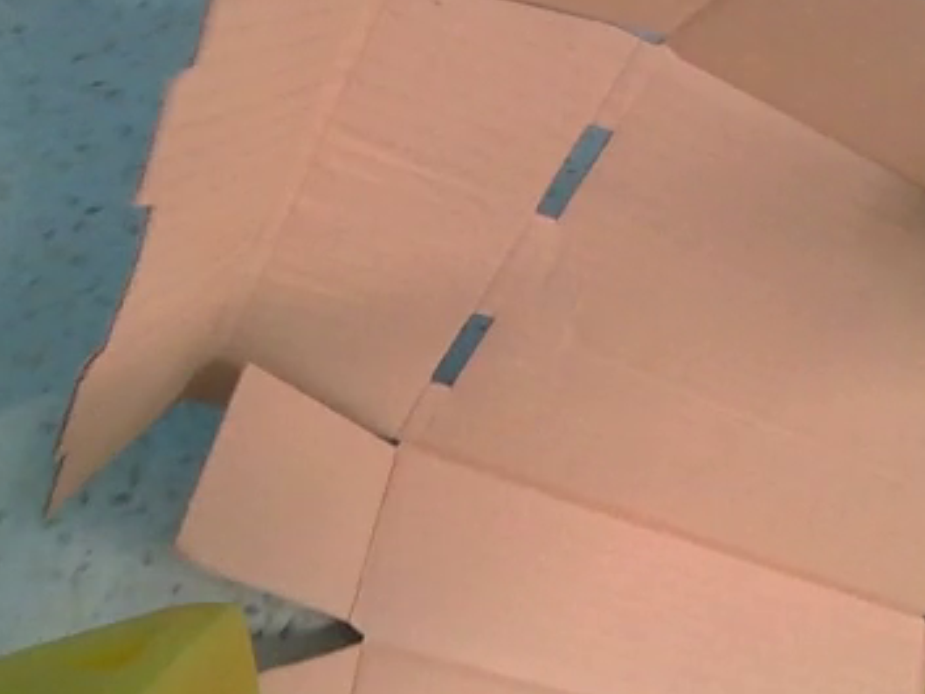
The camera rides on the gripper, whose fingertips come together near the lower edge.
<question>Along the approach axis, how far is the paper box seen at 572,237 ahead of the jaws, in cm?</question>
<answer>10.3</answer>
